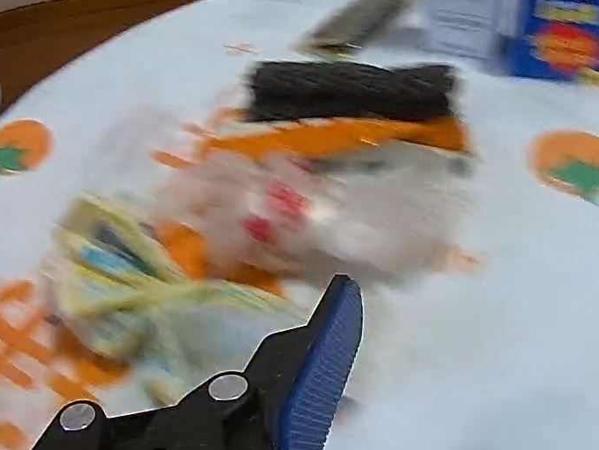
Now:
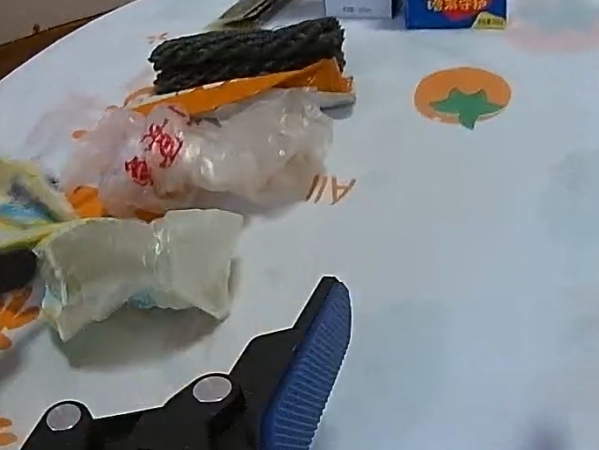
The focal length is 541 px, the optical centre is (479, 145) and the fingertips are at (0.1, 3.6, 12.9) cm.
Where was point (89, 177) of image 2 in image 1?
[183, 216]
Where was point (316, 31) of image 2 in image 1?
[435, 79]
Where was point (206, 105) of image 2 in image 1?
[316, 148]
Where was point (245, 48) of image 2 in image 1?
[355, 87]
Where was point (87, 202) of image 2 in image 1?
[178, 243]
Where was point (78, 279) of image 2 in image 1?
[197, 358]
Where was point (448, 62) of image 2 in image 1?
[559, 122]
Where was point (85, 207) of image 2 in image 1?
[178, 251]
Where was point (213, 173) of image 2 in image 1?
[347, 243]
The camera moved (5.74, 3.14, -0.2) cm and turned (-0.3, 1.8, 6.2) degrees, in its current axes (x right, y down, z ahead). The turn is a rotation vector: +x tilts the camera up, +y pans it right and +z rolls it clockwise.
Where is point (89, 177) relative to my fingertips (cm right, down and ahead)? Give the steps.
Match in image 1: (183, 216)
Lens distortion: too large to triangulate
Depth by eye ≈ 22.8 cm
Right of the camera ≈ -20.3 cm
Down from the camera ≈ 1.7 cm
Offset = (right, down, depth) - fingertips = (-20.3, 1.7, 22.8) - (0.1, 3.6, 12.9) = (-20.4, -1.9, 9.9) cm
Would closing now pinch that exact spot? no
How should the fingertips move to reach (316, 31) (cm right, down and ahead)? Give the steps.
Match in image 1: (435, 79)
Lens distortion: too large to triangulate
Depth by eye ≈ 29.5 cm
Right of the camera ≈ -9.3 cm
Down from the camera ≈ -6.5 cm
Offset = (right, down, depth) - fingertips = (-9.3, -6.5, 29.5) - (0.1, 3.6, 12.9) = (-9.4, -10.1, 16.6) cm
Would closing now pinch that exact spot? no
